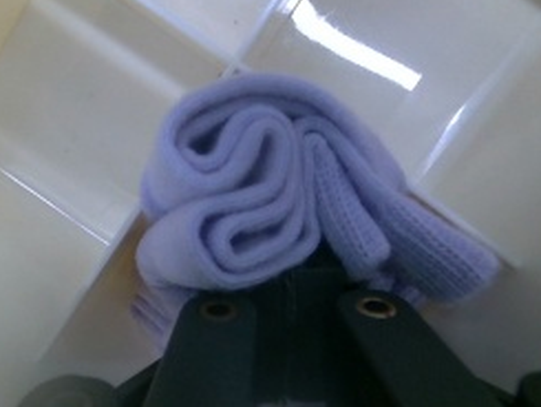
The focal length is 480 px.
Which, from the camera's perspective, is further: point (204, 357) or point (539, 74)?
point (539, 74)

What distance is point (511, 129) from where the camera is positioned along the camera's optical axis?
0.375ft

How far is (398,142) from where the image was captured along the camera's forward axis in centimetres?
12.8

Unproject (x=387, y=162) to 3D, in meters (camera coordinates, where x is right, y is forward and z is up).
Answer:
(0.020, 0.086, 0.007)

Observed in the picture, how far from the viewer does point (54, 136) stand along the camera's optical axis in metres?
0.123

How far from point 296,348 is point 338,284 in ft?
0.044

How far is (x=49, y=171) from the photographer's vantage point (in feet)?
0.410

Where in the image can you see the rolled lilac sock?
(288,213)

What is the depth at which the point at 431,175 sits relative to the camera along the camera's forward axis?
12.8 centimetres

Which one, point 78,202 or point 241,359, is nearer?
point 241,359

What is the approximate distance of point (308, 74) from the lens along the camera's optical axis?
0.408 ft

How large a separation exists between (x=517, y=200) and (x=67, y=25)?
11.1 cm

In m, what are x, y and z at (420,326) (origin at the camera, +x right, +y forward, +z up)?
(0.020, 0.068, -0.017)

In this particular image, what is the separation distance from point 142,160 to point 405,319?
82 mm

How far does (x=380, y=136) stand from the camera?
0.128 m

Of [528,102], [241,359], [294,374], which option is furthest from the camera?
[528,102]

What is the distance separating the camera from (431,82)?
4.93 inches
